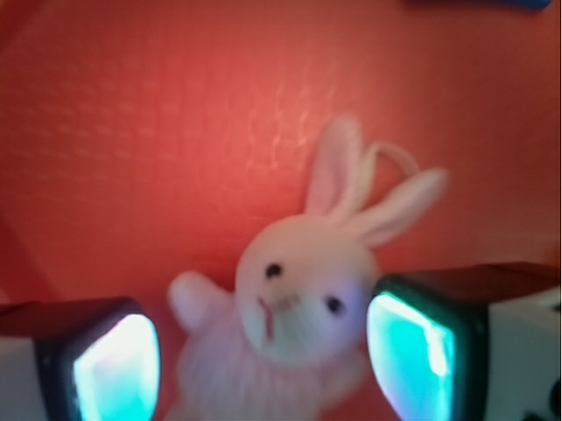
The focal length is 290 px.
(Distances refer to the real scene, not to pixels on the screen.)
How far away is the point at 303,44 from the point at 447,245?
0.08 metres

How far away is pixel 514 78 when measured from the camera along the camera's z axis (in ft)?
0.30

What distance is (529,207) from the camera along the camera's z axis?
3.67 inches

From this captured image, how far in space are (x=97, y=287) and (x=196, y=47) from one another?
95 mm

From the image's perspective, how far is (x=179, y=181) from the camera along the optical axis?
103mm

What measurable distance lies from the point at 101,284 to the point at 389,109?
0.12 meters

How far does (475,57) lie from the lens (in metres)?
0.09

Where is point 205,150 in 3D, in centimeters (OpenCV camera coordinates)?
(-2.1, -2.3, 10.1)

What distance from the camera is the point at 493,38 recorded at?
0.09 meters

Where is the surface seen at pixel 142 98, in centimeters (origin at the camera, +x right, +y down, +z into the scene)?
(-4.5, -4.2, 10.2)

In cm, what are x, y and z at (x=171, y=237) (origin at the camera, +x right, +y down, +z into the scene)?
(-3.4, 0.8, 10.4)

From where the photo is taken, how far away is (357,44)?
94 mm

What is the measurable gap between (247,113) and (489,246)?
0.314ft

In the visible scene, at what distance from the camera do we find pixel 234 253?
103 mm

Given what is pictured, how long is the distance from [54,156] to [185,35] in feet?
0.22

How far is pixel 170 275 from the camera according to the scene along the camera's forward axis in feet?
0.34

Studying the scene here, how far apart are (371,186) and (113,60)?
101 mm

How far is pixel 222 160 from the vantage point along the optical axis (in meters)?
0.10
